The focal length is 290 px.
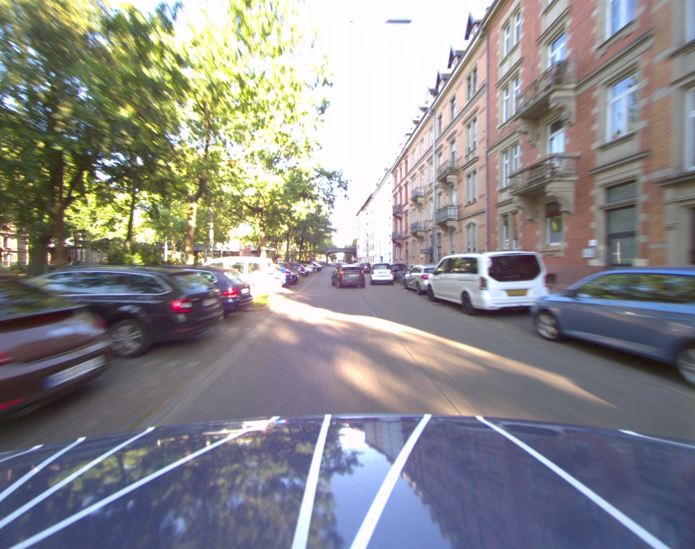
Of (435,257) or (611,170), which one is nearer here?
(611,170)

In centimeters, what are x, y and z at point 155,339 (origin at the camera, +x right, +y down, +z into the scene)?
(-305, 103, 447)

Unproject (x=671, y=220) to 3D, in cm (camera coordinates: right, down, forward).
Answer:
(916, -155, 902)

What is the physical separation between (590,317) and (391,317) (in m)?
4.87

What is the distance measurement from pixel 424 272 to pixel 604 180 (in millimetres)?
7207

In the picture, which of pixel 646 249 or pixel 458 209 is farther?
pixel 458 209

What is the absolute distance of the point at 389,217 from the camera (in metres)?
50.5

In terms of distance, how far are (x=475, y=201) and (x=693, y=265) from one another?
42.8ft

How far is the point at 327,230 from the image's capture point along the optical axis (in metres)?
44.2

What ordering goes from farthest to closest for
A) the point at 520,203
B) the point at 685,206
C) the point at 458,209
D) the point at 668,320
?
the point at 458,209
the point at 520,203
the point at 685,206
the point at 668,320

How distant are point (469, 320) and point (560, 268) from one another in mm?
7045

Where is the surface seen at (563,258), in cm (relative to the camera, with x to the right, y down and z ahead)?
(906, -70, 1315)

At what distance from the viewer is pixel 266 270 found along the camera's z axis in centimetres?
1194

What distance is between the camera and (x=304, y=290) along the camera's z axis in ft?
57.2

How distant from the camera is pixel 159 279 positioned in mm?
4994

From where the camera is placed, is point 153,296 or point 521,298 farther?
point 521,298

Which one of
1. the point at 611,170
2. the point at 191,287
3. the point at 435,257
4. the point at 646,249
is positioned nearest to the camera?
the point at 191,287

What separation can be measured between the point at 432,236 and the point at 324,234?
771 inches

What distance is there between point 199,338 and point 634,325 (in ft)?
21.6

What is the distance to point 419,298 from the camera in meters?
14.1

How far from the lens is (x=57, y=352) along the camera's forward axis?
2774 mm

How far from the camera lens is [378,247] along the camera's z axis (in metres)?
62.2

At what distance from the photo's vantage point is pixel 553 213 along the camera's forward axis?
1388 cm
